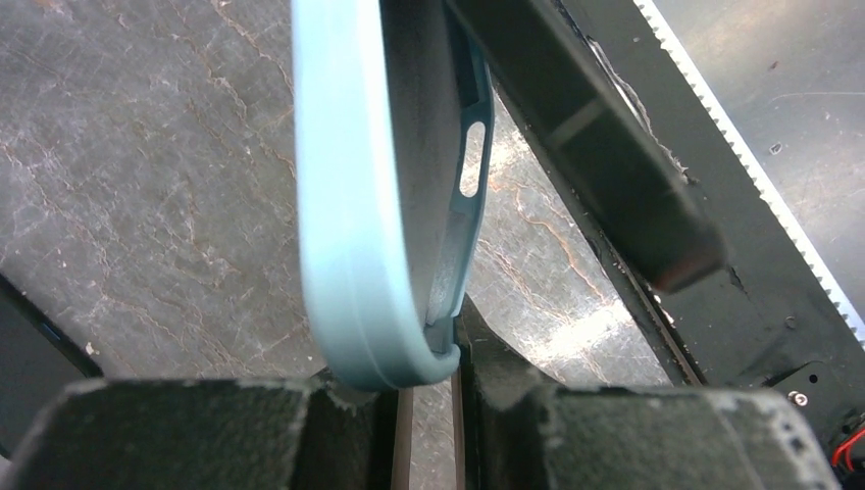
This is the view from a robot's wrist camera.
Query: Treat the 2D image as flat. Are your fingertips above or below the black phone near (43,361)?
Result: In the 2D image, the fingertips are above the black phone near (43,361).
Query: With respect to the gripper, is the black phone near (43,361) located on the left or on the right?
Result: My answer: left.
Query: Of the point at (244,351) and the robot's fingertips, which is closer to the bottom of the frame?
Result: The point at (244,351) is nearer the bottom of the frame than the robot's fingertips.
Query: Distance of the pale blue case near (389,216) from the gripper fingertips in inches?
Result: Around 4 in, I'd say.
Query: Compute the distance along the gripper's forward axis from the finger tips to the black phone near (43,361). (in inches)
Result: Something like 2 in.
